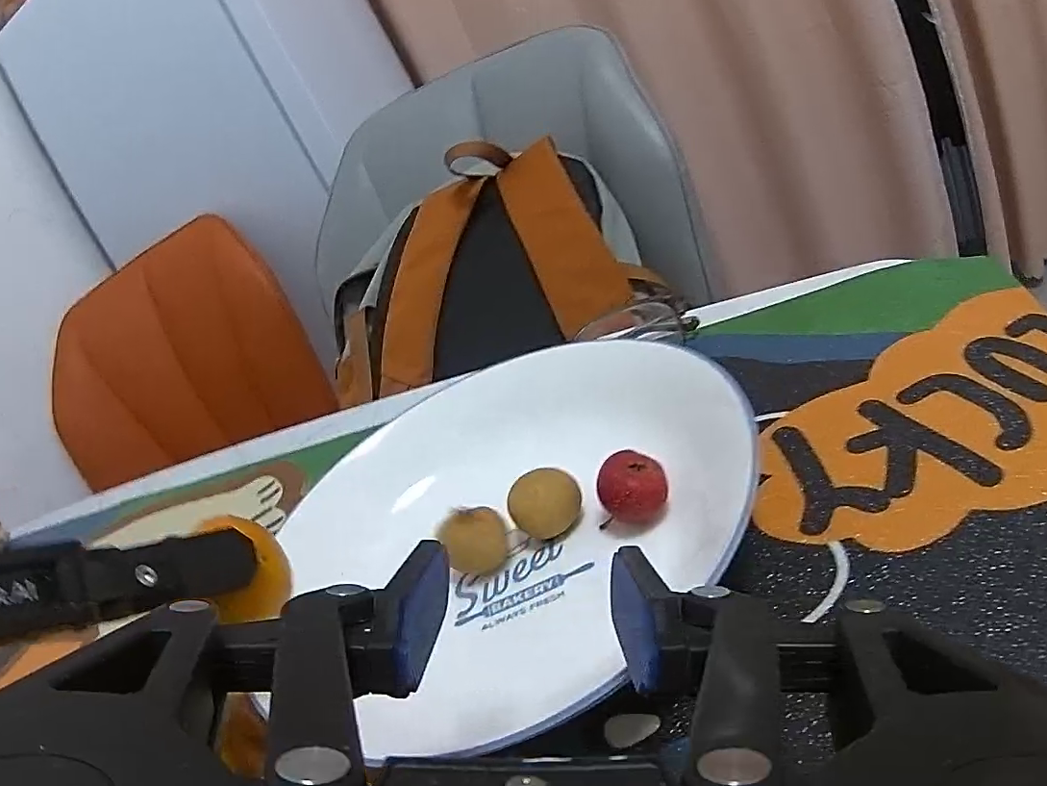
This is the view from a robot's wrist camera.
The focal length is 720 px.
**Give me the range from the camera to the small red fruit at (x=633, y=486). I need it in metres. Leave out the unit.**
0.247

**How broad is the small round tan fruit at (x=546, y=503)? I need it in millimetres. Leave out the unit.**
28

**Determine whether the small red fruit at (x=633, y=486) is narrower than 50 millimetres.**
yes

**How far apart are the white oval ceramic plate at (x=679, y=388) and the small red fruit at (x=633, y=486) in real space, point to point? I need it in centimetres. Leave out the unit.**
4.6

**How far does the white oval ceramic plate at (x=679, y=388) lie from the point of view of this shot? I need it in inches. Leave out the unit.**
10.6

